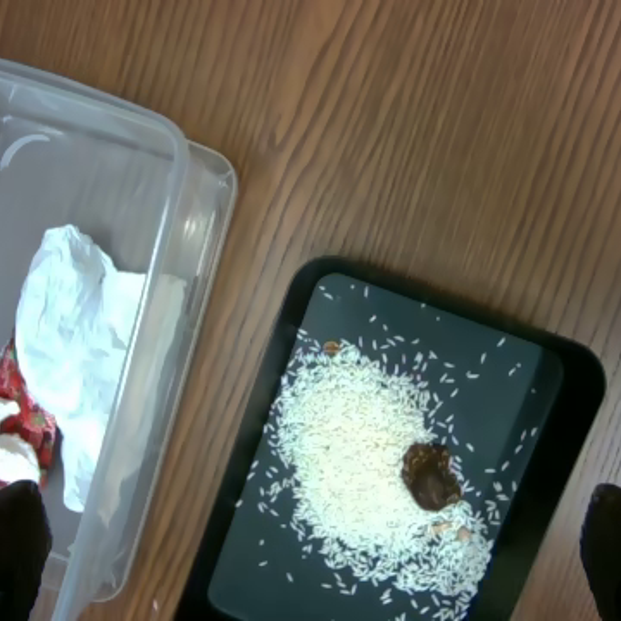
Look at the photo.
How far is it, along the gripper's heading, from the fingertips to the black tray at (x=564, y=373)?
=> ~9.2 inches
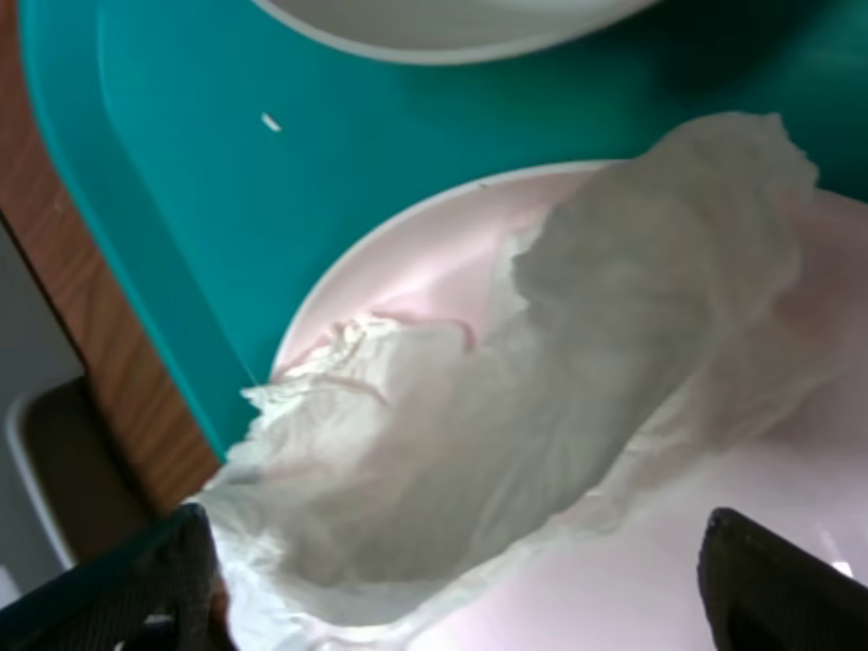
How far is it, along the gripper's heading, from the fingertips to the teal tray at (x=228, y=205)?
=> ~3.8 inches
